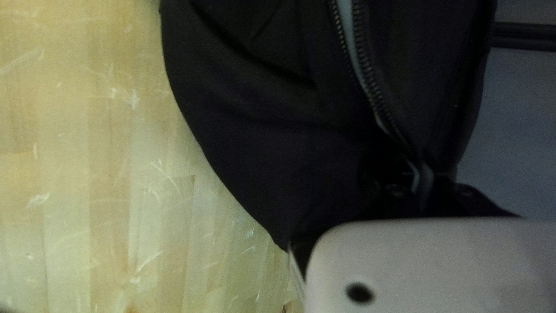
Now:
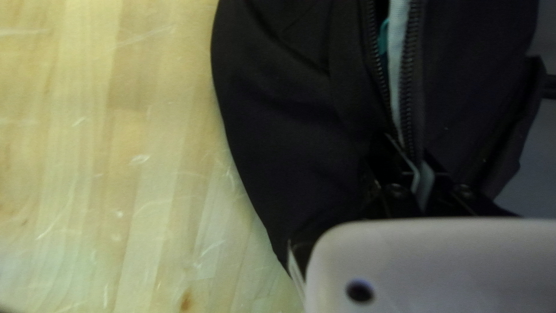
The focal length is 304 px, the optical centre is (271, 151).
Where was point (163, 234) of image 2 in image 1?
[87, 263]
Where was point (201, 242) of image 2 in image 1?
[135, 259]
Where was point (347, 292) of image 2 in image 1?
on the gripper
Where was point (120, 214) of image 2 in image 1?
[30, 257]
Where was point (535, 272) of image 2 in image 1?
on the gripper
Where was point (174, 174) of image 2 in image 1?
[85, 205]
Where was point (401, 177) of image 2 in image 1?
on the gripper
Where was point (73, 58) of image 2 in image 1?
out of view
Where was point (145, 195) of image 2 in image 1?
[55, 232]
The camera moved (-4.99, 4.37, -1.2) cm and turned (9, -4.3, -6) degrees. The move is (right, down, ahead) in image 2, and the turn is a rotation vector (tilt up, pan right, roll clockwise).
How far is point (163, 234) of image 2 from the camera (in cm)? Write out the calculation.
Match in image 1: (87, 263)
Lens distortion: small
Corrected for the turn = (87, 263) rotated by (-9, 4.3, 6) degrees = (93, 295)
Shift in x = 93 - 163 = -70 px
Pixels from centre = 93 - 271 = -178 px
Depth = (focal length · move right - pixels from centre · move ahead) / shift = (304 · (-4.99) - (-178) · (-1.2)) / (-70) = (-1516.96 - 213.6) / (-70) = -1730.56 / (-70) = 24.7 cm
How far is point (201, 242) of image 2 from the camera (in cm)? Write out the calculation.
Match in image 1: (135, 259)
Lens distortion: small
Corrected for the turn = (135, 259) rotated by (-9, 4.3, 6) degrees = (140, 297)
Shift in x = 140 - 201 = -61 px
Pixels from centre = 140 - 271 = -131 px
Depth = (focal length · move right - pixels from centre · move ahead) / shift = (304 · (-4.99) - (-131) · (-1.2)) / (-61) = (-1516.96 - 157.2) / (-61) = -1674.16 / (-61) = 27.4 cm
